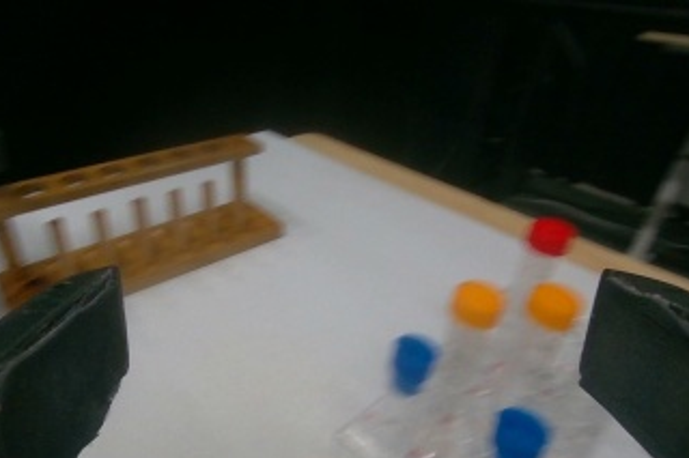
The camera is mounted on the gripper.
For a two-finger grasp, how wide is one of the blue caps?
Answer:
0.014 m
If you measured one of the blue caps with a tape, what would you get along its longest side?
1) 0.046 m
2) 0.022 m
3) 0.096 m
4) 0.202 m
Answer:
2
How far is the blue caps from me, looking through this camera?
1) 0.350 m
2) 0.169 m
3) 0.243 m
4) 0.503 m
Answer:
2
